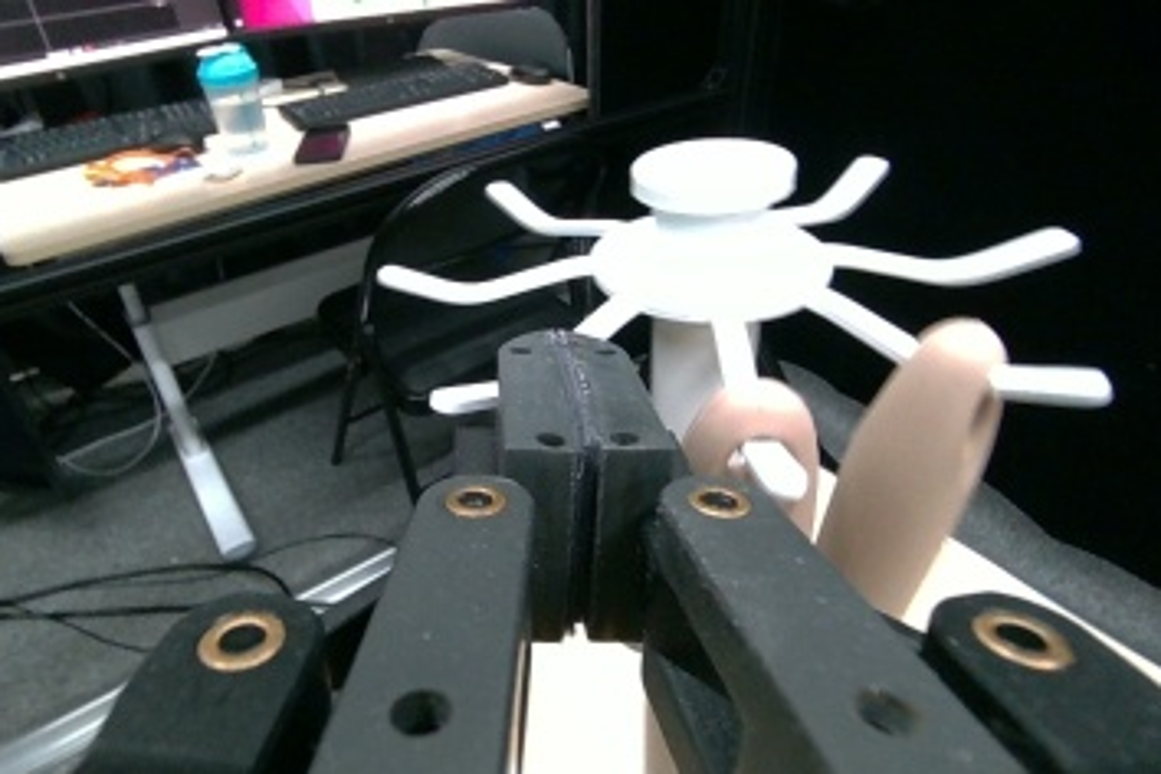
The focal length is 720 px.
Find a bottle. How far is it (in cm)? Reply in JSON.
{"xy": [231, 83], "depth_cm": 112.7}
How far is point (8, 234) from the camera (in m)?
0.97
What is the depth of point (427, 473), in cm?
166.2
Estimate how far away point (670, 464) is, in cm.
8.6
